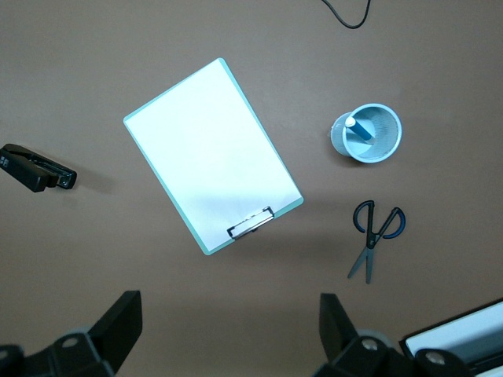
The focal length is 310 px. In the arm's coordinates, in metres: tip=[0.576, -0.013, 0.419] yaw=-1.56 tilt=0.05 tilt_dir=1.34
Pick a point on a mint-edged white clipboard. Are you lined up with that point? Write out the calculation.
Mint-edged white clipboard: at (200, 135)
Going straight down, the gripper lands at: (257, 198)
Error right in the picture ≈ -0.106 m
Error up in the picture ≈ 0.120 m
Picture right, in the arm's axes = (cos(yaw), sin(yaw)) = (cos(-1.56), sin(-1.56)) = (0.011, -1.000)
Picture up, in the arm's axes = (-sin(yaw), cos(yaw)) = (1.000, 0.011)
Move = error right × picture right + error up × picture up = -0.106 × (0.011, -1.000) + 0.120 × (1.000, 0.011) = (0.119, 0.107) m
Target = tip + move = (0.576, -0.013) + (0.119, 0.107) = (0.695, 0.094) m
Distance to move = √(0.119² + 0.107²) = 0.160 m
Lined up (within 0.02 m)? 0.160 ≥ 0.02, so no
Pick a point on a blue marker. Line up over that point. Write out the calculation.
Blue marker: at (351, 123)
Going straight down, the gripper lands at: (257, 198)
Error right in the picture ≈ 0.143 m
Error up in the picture ≈ 0.124 m
Picture right, in the arm's axes = (cos(yaw), sin(yaw)) = (cos(-1.56), sin(-1.56)) = (0.011, -1.000)
Picture up, in the arm's axes = (-sin(yaw), cos(yaw)) = (1.000, 0.011)
Move = error right × picture right + error up × picture up = 0.143 × (0.011, -1.000) + 0.124 × (1.000, 0.011) = (0.126, -0.142) m
Target = tip + move = (0.576, -0.013) + (0.126, -0.142) = (0.702, -0.155) m
Distance to move = √(0.126² + (-0.142)²) = 0.190 m
Already lined up (within 0.02 m)? 0.190 ≥ 0.02, so no
